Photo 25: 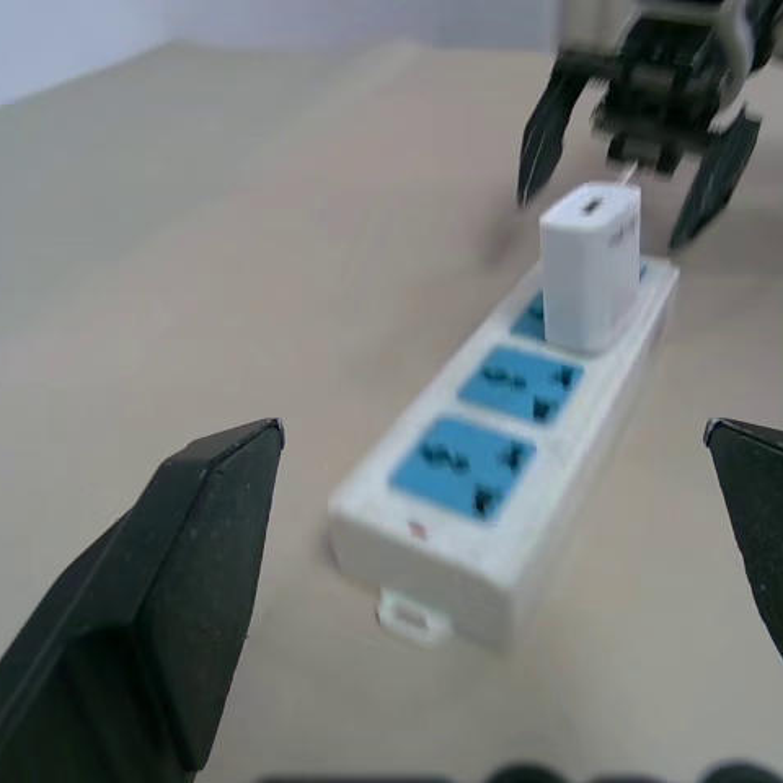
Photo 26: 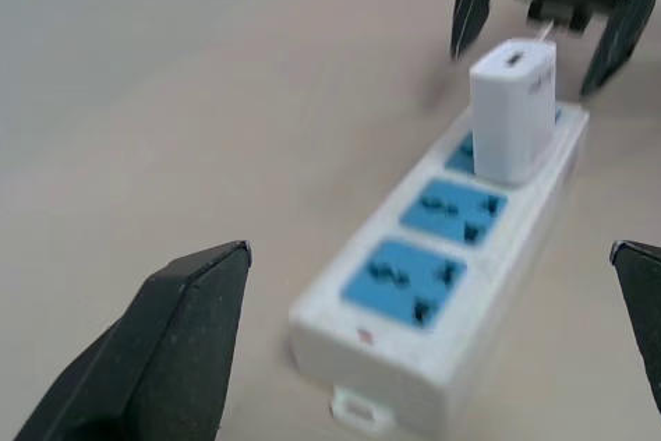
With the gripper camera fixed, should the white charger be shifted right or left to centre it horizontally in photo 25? Left.
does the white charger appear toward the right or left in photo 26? Right.
